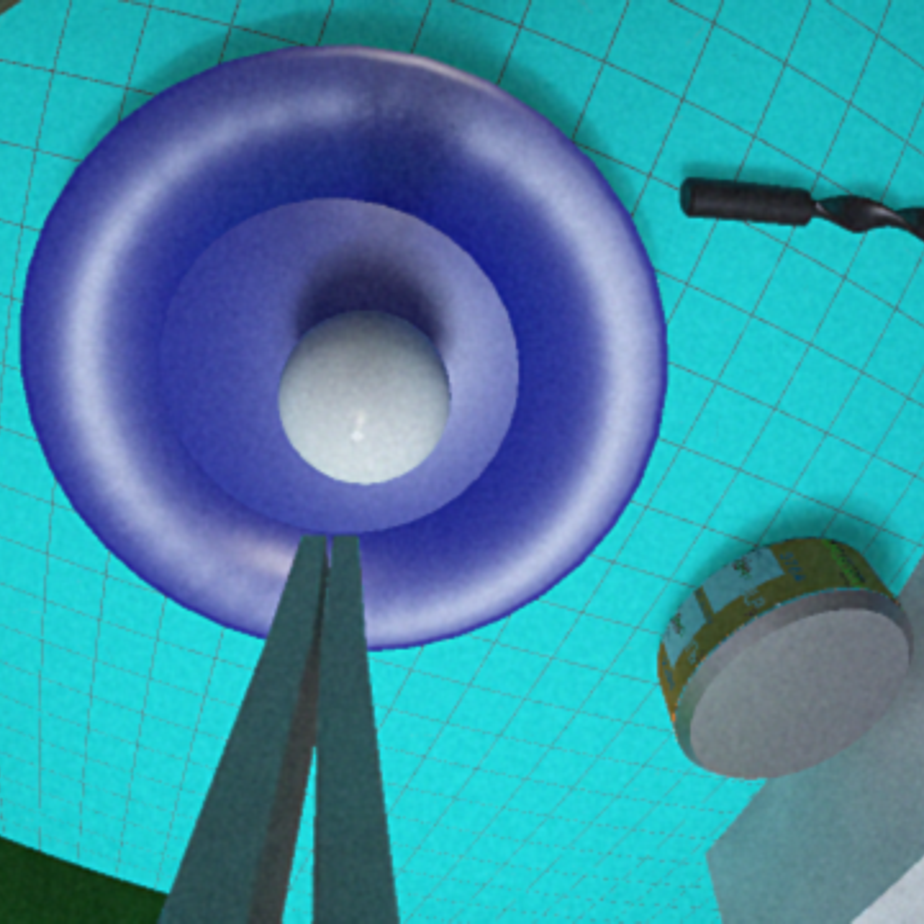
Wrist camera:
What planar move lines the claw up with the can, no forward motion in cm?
Right by 12.3 cm and down by 6.7 cm.

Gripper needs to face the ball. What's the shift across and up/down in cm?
Right by 0.4 cm and up by 1.4 cm.

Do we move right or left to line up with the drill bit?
Right.

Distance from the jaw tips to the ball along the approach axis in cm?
~4.4 cm.

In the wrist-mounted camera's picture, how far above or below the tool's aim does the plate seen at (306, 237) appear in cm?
Up by 4.0 cm.

